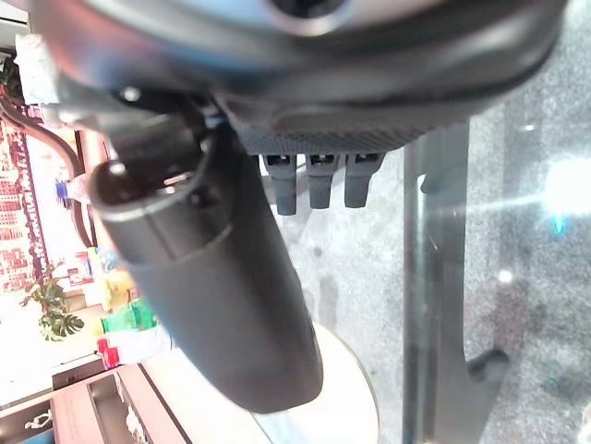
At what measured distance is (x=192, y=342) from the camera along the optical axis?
6.6cm

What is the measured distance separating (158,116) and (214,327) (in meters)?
0.04

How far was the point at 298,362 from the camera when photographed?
0.08 m

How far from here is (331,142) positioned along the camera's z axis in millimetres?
70

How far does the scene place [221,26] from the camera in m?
0.04

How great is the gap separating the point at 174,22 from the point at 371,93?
29 mm

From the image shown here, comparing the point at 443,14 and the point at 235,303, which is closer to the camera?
the point at 443,14

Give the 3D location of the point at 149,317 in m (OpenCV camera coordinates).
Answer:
(-0.237, 0.140, 0.454)

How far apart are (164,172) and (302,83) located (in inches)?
1.17

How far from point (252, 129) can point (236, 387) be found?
67mm

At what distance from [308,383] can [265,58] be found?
84 millimetres

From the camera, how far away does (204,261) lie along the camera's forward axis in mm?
54

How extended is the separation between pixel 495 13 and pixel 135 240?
2.58 inches

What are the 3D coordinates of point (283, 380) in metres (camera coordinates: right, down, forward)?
(-0.003, 0.042, 0.078)

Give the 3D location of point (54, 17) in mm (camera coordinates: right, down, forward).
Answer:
(-33, -29, 37)

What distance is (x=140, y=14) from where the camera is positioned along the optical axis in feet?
0.12

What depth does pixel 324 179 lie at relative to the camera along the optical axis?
151mm

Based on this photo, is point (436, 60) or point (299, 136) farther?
point (299, 136)

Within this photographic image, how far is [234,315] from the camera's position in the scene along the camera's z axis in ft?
0.20

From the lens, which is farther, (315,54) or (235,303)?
(235,303)

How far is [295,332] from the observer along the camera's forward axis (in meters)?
0.07
